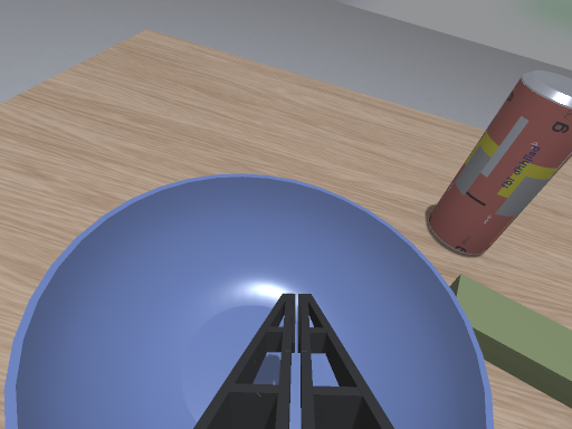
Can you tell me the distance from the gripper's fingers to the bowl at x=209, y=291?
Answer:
About 3.1 inches
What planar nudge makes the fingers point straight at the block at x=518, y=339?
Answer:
5.3 inches right; 2.2 inches down
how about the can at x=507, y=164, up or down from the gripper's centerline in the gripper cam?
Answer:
Up
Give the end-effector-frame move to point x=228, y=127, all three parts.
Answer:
2.8 inches left; 2.2 inches up; 9.0 inches forward
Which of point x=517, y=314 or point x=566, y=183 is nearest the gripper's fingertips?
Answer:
Point x=517, y=314
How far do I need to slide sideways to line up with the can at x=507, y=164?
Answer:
5.4 inches right
